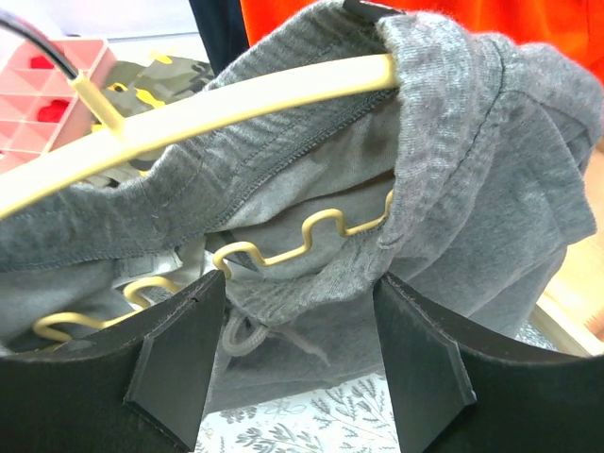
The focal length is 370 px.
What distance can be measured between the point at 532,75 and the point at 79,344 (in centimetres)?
14.9

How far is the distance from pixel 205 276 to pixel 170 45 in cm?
77.5

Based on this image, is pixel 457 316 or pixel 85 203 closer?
pixel 457 316

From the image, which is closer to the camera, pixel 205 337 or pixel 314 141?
pixel 205 337

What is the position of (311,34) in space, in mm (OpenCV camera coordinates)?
(3, -68, 128)

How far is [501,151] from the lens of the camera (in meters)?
0.14

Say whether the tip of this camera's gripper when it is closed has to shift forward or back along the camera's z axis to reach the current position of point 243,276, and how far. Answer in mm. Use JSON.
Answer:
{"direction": "forward", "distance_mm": 42}

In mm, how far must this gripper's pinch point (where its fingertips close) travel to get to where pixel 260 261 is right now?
42

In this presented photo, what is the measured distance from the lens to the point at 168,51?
748 millimetres

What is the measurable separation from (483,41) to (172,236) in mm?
144

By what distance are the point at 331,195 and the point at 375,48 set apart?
0.07 meters

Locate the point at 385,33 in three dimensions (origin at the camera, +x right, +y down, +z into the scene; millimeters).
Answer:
(22, -53, 98)

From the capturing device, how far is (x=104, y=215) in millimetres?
158

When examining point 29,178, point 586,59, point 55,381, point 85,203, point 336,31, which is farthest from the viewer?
point 586,59

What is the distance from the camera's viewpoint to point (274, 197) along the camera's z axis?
16.7 centimetres

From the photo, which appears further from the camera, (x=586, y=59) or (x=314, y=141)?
(x=586, y=59)

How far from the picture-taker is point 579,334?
348mm

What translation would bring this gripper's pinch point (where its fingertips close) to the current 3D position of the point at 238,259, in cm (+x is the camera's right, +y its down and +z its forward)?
(-3.0, -0.5, 3.6)

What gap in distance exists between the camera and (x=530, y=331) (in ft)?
1.32

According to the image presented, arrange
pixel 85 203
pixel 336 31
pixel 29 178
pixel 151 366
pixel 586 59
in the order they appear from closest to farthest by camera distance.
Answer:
1. pixel 151 366
2. pixel 29 178
3. pixel 336 31
4. pixel 85 203
5. pixel 586 59

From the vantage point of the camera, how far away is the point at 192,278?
186 mm

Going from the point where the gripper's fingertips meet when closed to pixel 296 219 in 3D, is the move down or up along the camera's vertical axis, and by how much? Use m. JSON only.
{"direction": "up", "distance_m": 0.025}

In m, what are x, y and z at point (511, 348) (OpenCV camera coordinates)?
(0.041, 0.023, 0.072)

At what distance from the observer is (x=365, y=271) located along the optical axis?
0.14 metres

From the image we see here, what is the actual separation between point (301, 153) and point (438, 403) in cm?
11.0

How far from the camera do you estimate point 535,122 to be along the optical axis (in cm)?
13.5
